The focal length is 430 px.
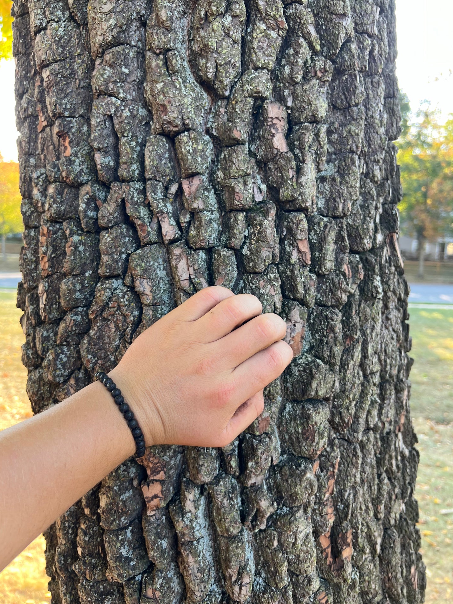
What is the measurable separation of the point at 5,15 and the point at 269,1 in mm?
2541

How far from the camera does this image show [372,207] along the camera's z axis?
57.0 inches

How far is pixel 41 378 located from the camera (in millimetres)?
1470

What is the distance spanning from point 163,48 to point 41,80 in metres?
0.43

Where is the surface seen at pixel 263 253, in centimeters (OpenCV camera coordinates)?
(11, -15, 130)

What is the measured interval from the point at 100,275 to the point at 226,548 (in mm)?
919

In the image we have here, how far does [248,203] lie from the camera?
50.7 inches

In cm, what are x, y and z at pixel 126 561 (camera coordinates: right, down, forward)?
(-30, 79, 132)

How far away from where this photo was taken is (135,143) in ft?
4.16

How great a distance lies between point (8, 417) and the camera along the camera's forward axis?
5489mm

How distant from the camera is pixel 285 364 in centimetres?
119

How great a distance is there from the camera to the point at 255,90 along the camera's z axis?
1.25 meters

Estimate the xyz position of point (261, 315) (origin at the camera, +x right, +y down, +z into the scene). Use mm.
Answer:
(94, 37, 1169)

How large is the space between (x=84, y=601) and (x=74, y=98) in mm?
1582

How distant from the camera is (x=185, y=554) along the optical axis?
4.30 ft

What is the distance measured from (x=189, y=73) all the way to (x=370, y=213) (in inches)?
28.1

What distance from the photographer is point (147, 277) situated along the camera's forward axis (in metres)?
1.28

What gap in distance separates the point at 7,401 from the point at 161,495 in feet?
17.8
